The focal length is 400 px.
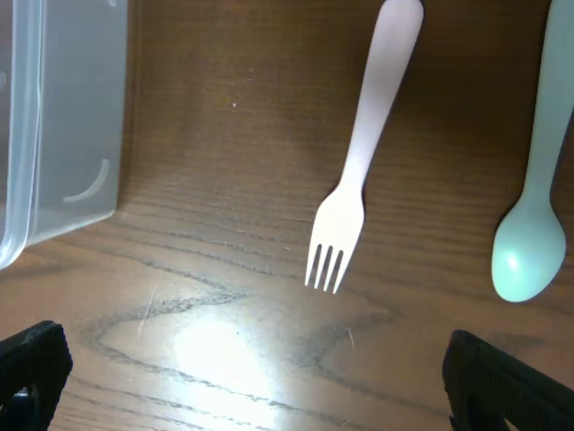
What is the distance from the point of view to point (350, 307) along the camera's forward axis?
228 mm

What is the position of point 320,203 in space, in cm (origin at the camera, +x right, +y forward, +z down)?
(1.8, 22.3, -0.7)

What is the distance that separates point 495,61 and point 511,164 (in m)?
0.054

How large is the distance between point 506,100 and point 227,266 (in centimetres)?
17.4

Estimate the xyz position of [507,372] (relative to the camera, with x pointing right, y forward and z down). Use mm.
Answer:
(40, 75, 29)

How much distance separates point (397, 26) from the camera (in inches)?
8.19

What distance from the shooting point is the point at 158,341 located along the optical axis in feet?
0.782

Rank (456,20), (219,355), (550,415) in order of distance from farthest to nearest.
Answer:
(219,355), (456,20), (550,415)

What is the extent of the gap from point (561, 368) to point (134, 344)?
9.56 inches

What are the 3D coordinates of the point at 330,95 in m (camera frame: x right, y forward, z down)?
(0.023, 0.217, -0.065)

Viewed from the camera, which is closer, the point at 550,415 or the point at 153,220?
the point at 550,415

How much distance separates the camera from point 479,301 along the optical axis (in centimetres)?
22.3

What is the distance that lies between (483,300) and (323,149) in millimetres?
119

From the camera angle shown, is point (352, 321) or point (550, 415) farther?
point (352, 321)

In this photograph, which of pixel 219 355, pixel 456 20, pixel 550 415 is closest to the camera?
pixel 550 415

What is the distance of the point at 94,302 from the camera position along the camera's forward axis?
0.238 metres

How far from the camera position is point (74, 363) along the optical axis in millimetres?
243

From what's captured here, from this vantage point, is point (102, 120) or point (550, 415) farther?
point (102, 120)

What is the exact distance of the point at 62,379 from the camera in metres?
0.092

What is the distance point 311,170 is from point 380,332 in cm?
9.9

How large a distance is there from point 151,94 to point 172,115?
0.019 m

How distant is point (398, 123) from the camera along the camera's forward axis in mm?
217

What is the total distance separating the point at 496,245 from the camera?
8.53 inches
